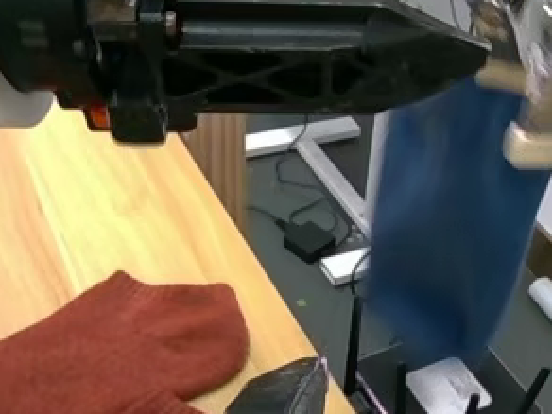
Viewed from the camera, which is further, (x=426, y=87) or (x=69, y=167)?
(x=69, y=167)

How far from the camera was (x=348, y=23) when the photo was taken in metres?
0.172

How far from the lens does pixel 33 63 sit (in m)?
0.181

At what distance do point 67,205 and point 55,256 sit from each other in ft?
0.172

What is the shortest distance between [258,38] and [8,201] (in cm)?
37.7

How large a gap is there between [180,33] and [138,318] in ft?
0.826

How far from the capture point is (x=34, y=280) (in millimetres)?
446

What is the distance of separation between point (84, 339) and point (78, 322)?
0.013 meters

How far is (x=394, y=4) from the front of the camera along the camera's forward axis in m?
0.171

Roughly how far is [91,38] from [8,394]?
0.232 meters

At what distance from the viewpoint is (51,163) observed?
1.788 ft

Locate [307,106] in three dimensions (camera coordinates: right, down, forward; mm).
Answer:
(8, -24, 183)

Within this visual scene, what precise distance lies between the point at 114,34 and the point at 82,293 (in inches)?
10.75

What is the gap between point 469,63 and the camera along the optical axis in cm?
17.6

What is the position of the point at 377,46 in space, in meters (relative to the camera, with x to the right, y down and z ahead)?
(0.023, -0.036, 0.170)

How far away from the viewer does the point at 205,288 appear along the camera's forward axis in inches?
16.20

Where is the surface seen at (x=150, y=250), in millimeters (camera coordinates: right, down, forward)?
(-75, 27, 467)

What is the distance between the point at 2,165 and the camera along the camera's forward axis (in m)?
0.543

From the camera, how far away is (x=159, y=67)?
0.578 feet
